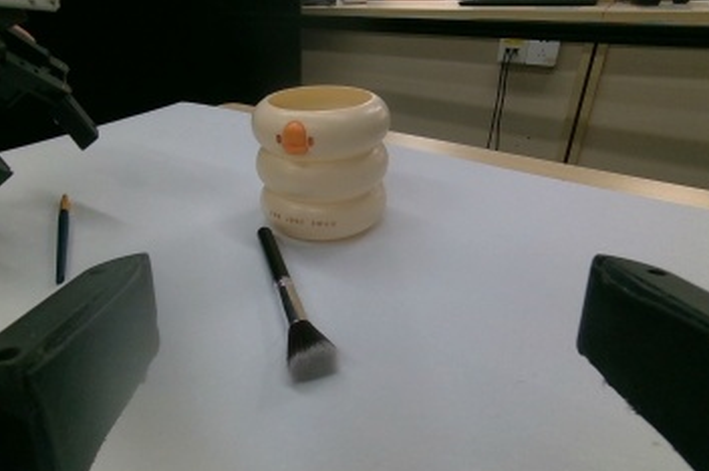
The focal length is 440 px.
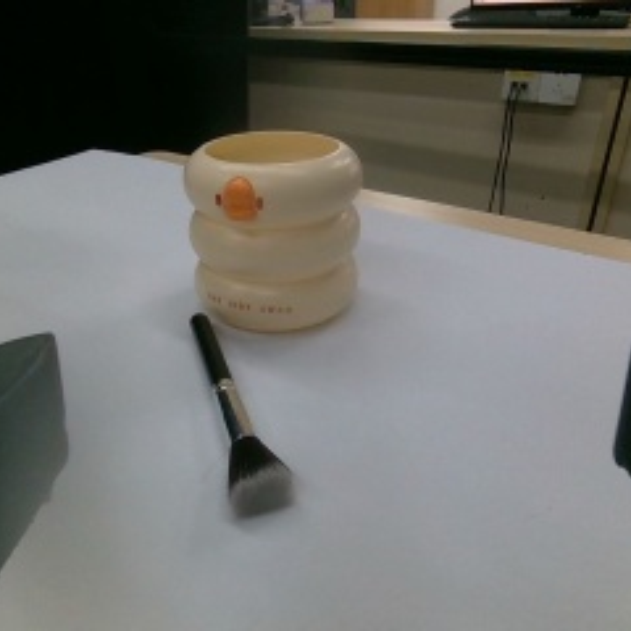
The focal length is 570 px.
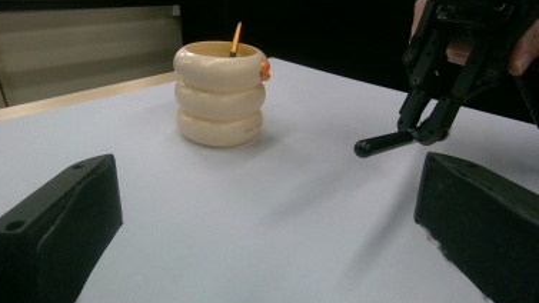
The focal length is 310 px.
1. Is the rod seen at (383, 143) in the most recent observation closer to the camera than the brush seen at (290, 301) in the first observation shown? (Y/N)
Y
